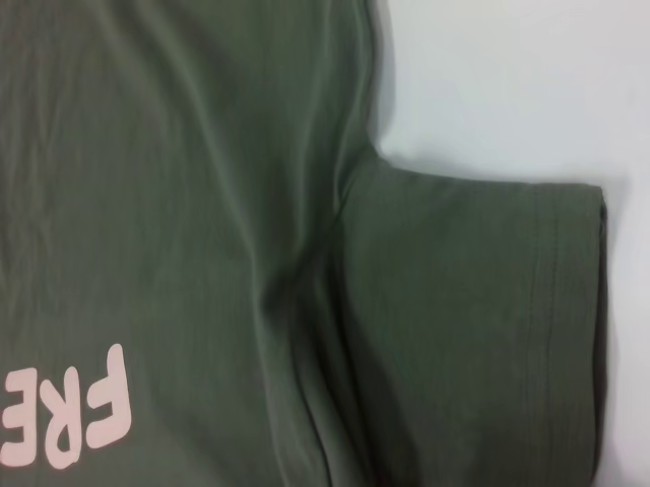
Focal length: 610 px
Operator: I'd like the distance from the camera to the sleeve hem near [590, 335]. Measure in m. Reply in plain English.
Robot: The distance from the camera to the sleeve hem near [590, 335] is 0.196 m.
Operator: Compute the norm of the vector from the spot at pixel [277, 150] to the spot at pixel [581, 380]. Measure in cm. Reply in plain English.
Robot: The actual distance between the spot at pixel [277, 150] and the spot at pixel [581, 380] is close to 15.2 cm.
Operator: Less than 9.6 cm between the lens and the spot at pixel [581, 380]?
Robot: no
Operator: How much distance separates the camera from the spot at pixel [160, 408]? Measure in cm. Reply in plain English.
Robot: The range from the camera to the spot at pixel [160, 408] is 29.2 cm.
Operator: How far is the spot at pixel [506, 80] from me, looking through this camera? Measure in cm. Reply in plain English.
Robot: The spot at pixel [506, 80] has a depth from the camera of 22.3 cm.
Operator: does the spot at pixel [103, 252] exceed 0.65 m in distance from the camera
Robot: no
